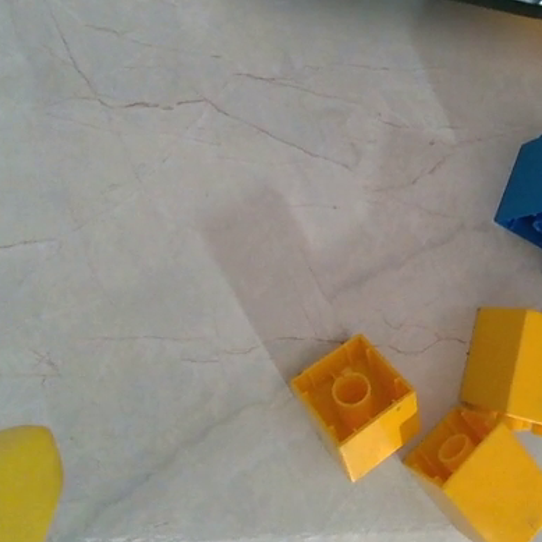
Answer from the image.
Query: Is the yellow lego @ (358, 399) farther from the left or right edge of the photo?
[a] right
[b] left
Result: [b] left
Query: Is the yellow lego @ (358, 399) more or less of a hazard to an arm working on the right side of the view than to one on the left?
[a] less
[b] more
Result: [b] more
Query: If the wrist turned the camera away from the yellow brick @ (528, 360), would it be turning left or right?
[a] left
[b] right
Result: [a] left
